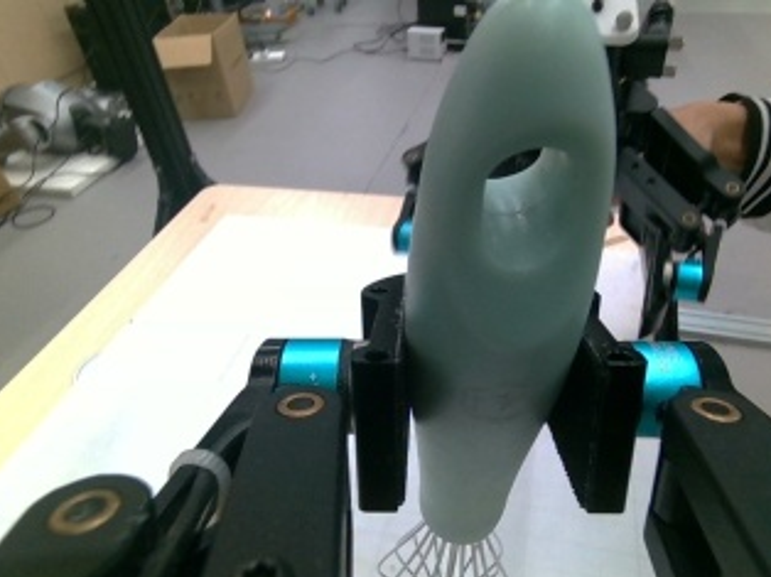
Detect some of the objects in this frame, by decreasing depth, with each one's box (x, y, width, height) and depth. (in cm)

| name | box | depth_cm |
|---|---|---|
| white power adapter box | [408, 25, 39, 36] | 276.3 |
| cardboard box | [155, 15, 98, 105] | 217.1 |

